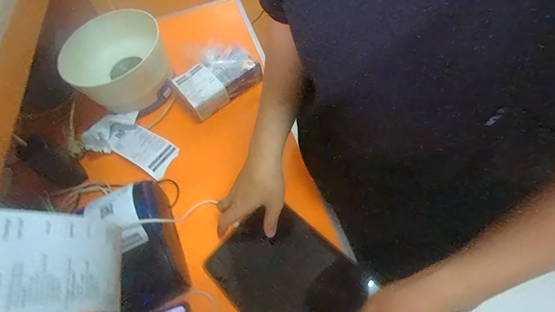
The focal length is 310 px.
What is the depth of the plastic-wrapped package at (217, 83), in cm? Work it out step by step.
Edges: (180, 98), (249, 53)
Actual size ≈ 18.4 cm
Size in pixels = √((249 - 180)² + (98 - 53)²) = 82 px
Distance = focal length × actual size / size in pixels = 310 × 18.4 / 82 = 69.6 cm
